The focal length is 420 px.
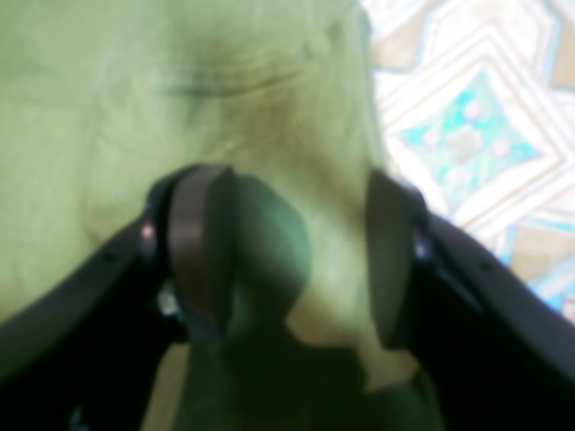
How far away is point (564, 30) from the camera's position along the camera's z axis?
112 millimetres

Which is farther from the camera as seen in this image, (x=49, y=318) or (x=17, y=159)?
(x=17, y=159)

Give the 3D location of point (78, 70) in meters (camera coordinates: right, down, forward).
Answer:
(-0.066, -0.046, 0.133)

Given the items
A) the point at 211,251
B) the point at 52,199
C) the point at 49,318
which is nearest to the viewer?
the point at 49,318

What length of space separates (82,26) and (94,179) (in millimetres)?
51

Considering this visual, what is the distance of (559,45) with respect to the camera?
11.2 centimetres

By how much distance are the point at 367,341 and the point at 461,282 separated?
40mm

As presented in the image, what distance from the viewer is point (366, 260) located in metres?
0.109

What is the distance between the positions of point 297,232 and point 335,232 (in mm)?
11

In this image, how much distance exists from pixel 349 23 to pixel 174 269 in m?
0.092

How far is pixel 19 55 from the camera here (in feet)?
0.450

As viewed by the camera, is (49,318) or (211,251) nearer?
(49,318)

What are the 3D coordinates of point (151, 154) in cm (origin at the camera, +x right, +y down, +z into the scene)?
(-4.1, -1.8, 12.6)

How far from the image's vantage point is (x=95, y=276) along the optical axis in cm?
7.7

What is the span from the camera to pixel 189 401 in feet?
0.377

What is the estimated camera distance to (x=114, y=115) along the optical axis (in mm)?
129

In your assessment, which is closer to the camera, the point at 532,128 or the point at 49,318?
the point at 49,318

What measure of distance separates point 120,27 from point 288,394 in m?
0.121

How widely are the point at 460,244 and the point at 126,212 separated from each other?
0.094 m

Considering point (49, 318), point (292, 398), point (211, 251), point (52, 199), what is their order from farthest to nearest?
point (52, 199), point (292, 398), point (211, 251), point (49, 318)

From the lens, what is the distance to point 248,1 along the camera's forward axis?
135mm

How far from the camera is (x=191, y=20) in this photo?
0.426 ft

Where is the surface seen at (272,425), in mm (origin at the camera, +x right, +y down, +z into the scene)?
(-4, 57, 111)
